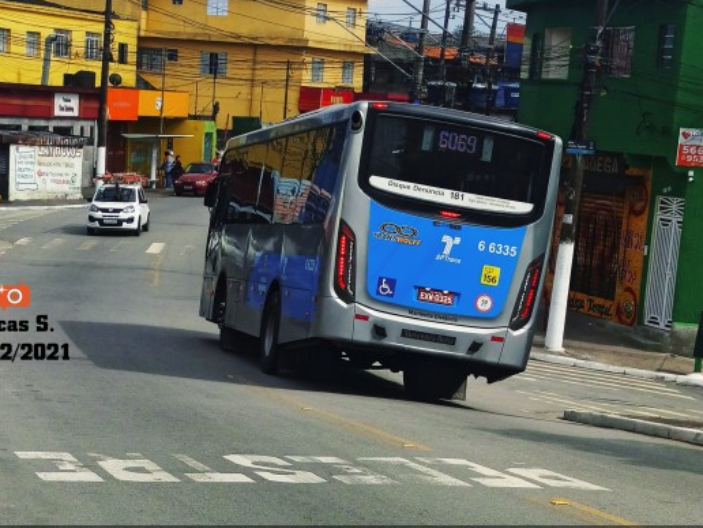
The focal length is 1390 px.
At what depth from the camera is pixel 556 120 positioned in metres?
37.7

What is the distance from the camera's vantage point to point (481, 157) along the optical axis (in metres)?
17.3

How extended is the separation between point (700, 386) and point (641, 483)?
16.1m

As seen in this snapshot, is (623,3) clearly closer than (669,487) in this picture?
No

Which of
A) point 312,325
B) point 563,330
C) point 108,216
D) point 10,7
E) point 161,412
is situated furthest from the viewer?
point 10,7

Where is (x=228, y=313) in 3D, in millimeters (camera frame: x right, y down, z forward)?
(-2084, 829, 23623)

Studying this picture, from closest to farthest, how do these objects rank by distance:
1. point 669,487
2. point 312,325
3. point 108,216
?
point 669,487 < point 312,325 < point 108,216

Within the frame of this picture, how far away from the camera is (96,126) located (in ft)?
239

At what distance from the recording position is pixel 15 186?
204 ft

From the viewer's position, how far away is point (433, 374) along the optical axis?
63.4 ft

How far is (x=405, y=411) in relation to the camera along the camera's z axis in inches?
663

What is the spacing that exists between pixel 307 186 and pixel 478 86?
47074 mm

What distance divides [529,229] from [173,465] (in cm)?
736

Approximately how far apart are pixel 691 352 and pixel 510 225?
50.3ft

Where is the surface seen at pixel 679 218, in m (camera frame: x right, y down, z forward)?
(7.60, -1.04, 32.19)

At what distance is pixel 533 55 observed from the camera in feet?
127

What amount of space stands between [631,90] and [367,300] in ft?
60.5

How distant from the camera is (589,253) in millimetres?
36759

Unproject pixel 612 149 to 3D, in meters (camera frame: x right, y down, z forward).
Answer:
(6.46, -2.83, 34.34)

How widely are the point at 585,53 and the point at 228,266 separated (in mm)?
10612

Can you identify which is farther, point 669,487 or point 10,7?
point 10,7

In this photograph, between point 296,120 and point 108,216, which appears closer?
point 296,120

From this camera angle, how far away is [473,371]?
18121mm
